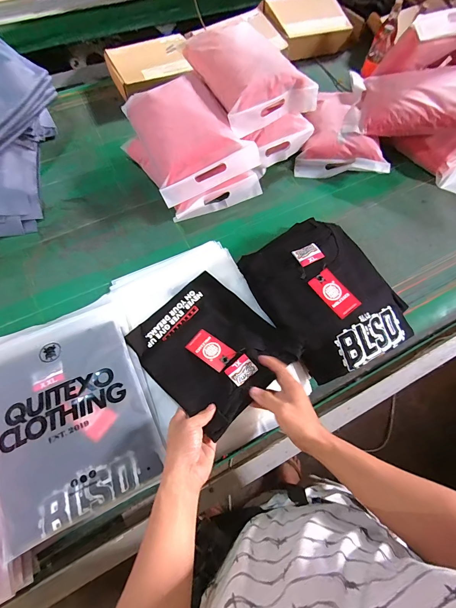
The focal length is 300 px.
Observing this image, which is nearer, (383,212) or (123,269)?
(123,269)

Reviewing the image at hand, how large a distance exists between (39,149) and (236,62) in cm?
62.8

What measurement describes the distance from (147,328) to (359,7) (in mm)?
1646

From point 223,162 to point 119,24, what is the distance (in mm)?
1535

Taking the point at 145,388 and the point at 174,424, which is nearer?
the point at 174,424

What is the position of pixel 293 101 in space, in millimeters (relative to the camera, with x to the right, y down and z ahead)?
(164, -508, 761)

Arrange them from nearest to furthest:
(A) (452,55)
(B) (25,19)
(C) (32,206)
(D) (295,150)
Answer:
(C) (32,206) < (D) (295,150) < (A) (452,55) < (B) (25,19)

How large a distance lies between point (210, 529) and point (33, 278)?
0.613m

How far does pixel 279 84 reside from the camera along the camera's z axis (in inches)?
28.59

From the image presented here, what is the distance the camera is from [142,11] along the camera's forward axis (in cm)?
158.9

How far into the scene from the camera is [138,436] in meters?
0.487

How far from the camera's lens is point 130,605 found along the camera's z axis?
322 mm

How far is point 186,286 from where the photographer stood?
651 millimetres

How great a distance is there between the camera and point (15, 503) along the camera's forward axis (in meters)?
0.438

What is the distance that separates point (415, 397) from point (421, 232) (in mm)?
1168

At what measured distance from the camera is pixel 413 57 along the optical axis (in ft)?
2.731

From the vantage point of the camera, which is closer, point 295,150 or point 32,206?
point 32,206

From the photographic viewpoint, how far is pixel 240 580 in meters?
0.315

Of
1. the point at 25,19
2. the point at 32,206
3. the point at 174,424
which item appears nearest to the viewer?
the point at 174,424

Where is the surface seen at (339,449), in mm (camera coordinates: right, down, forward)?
(155, 203, 424)

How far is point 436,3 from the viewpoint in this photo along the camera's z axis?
1.347 meters

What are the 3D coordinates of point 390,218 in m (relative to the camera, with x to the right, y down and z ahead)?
(0.421, -0.222, 0.786)

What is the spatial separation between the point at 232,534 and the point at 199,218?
666 mm
